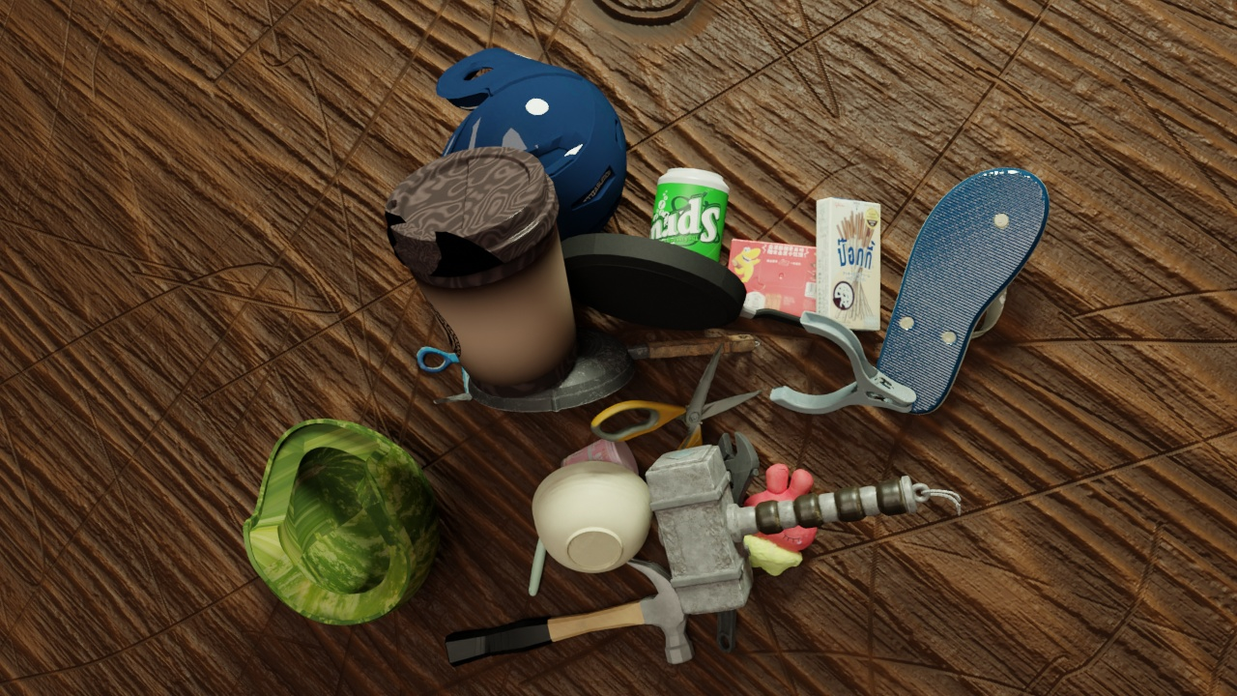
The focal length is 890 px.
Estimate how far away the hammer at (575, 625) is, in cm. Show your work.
Edges: (445, 636), (687, 635)
Physical size across the view ≈ 30.8 cm
Apparent size = √((687 - 445)² + (636 - 635)²) = 242 px
Depth = focal length · physical size / apparent size = 890 · 30.8 / 242 = 113.3 cm
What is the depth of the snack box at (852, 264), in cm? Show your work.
Edges: (850, 199), (848, 328)
Physical size across the view ≈ 15.0 cm
Apparent size = √((850 - 848)² + (328 - 199)²) = 129 px
Depth = focal length · physical size / apparent size = 890 · 15.0 / 129 = 103.5 cm
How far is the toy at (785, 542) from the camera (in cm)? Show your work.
Edges: (780, 463), (778, 575)
Physical size across the view ≈ 13.3 cm
Apparent size = √((780 - 778)² + (575 - 463)²) = 112 px
Depth = focal length · physical size / apparent size = 890 · 13.3 / 112 = 105.7 cm
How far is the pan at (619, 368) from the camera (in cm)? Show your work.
Edges: (448, 399), (756, 344)
Physical size across the view ≈ 37.6 cm
Apparent size = √((756 - 448)² + (399 - 344)²) = 313 px
Depth = focal length · physical size / apparent size = 890 · 37.6 / 313 = 106.9 cm
